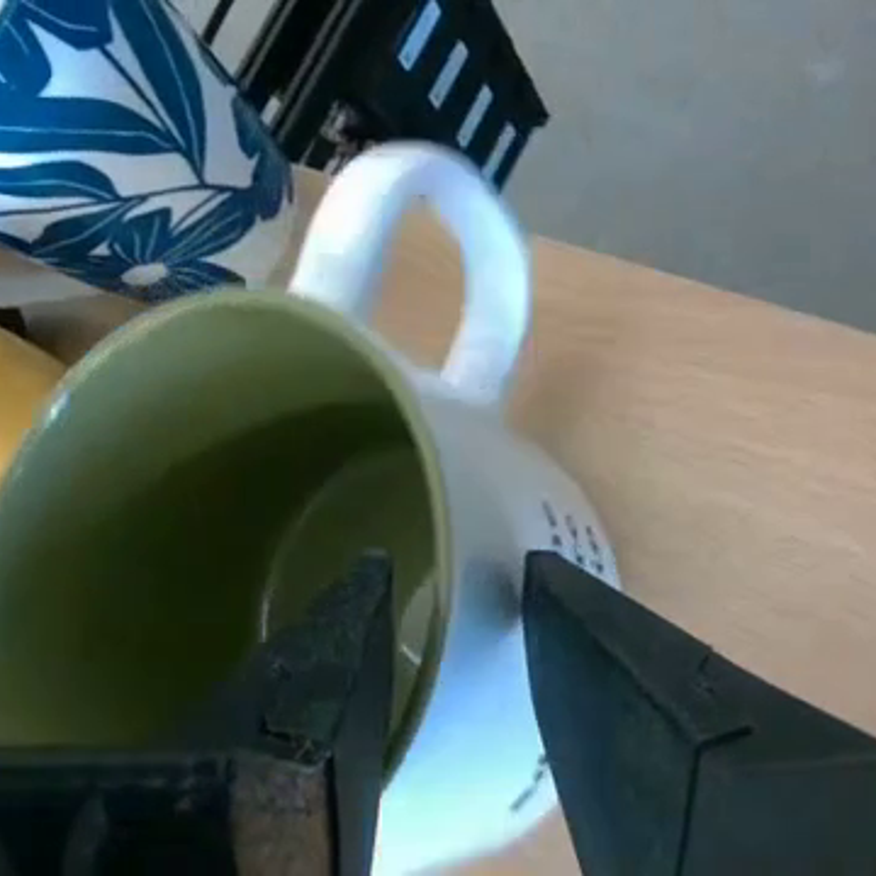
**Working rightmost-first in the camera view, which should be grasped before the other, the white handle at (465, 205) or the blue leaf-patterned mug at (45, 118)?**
the white handle

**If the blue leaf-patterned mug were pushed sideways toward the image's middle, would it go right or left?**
right

